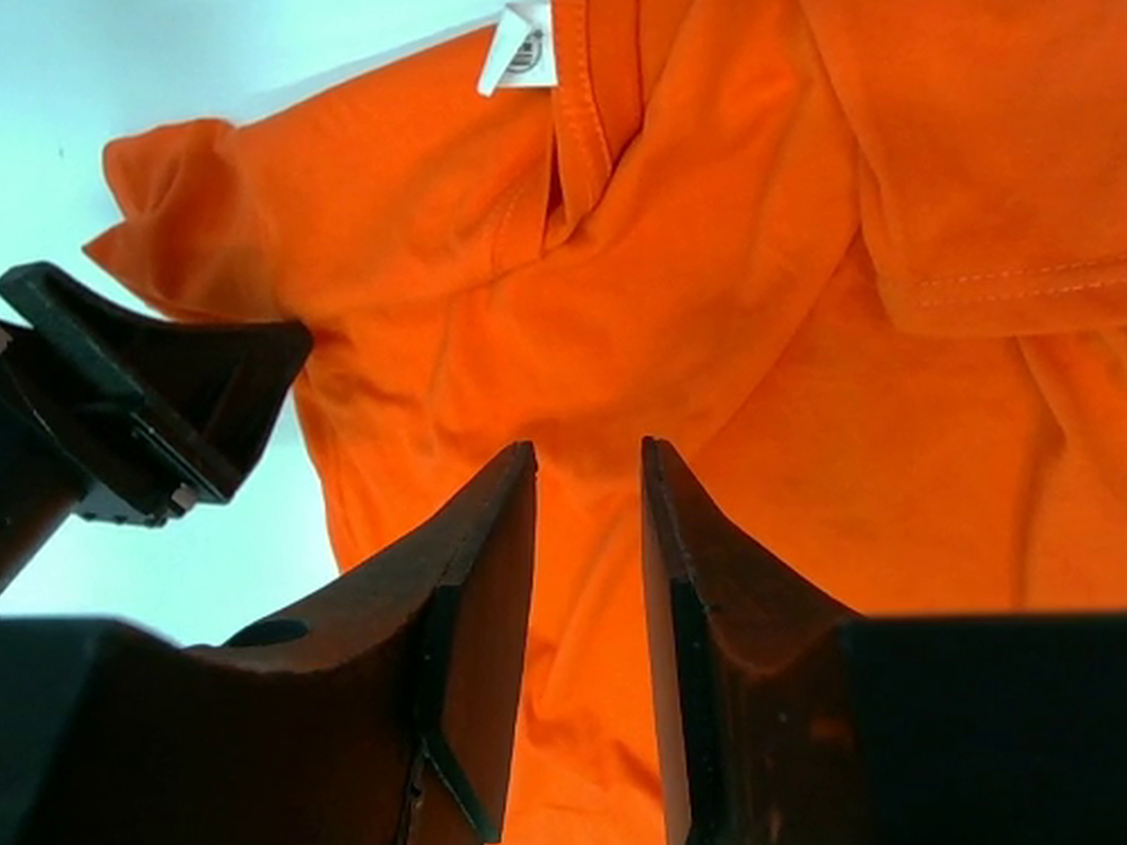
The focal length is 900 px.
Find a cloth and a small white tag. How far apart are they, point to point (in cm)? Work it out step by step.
Cloth: at (872, 202), depth ~ 25.9 cm
Small white tag: at (520, 53), depth ~ 28.9 cm
Offset across the image ~ 11.8 cm
Depth offset = 28.9 - 25.9 = 3.0 cm
Straight-line distance = sqrt(offset across the image**2 + depth offset**2) = sqrt(11.8**2 + 3.0**2) = 12.2 cm
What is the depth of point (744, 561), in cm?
9.3
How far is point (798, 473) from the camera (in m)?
0.322
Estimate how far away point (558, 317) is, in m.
0.348
